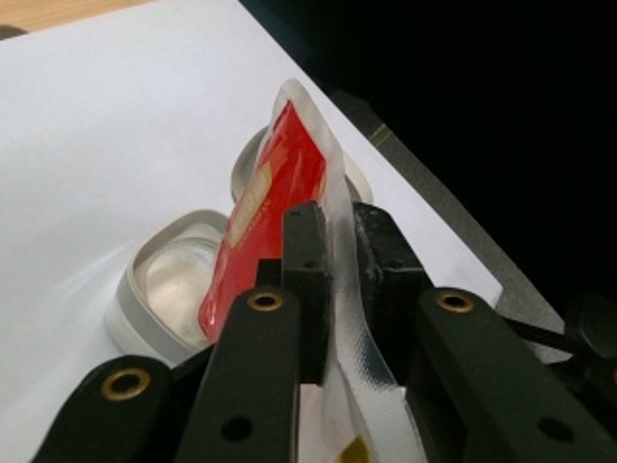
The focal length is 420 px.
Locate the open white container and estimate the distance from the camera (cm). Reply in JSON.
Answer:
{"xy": [160, 290], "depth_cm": 31.0}

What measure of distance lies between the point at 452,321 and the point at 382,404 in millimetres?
18

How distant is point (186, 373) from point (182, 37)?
43.9cm

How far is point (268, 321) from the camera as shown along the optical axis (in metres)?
0.070

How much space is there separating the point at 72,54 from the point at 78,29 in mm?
32

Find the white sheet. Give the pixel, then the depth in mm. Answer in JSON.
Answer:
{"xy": [27, 174], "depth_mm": 296}

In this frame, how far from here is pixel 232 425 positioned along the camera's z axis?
0.051 meters

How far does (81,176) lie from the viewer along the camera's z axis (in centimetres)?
31.6

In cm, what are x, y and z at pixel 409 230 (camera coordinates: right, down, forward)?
(11.2, -0.1, 47.2)

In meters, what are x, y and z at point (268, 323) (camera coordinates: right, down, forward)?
(-0.007, 0.015, 0.069)

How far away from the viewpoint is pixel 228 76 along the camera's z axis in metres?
0.436

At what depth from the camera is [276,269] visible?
96 mm

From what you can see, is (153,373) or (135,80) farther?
(135,80)

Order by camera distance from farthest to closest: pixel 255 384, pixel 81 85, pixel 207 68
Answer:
1. pixel 207 68
2. pixel 81 85
3. pixel 255 384

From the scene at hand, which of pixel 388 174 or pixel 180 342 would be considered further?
pixel 388 174

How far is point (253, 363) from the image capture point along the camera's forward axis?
6.0cm

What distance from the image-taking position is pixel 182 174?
36.0cm

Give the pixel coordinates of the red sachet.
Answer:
[272,218]

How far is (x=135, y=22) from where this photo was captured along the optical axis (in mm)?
406

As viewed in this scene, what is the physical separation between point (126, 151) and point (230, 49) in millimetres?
186
